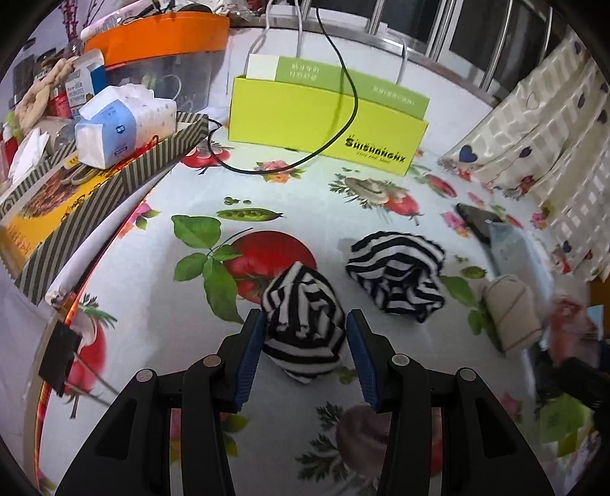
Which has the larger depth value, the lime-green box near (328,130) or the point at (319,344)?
the lime-green box near (328,130)
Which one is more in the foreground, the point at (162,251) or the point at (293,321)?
the point at (293,321)
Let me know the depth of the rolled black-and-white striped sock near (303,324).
~11.3 centimeters
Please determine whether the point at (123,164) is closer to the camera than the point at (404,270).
no
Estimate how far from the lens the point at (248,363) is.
~8.3 centimeters
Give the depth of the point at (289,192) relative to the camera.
~22.9 centimeters
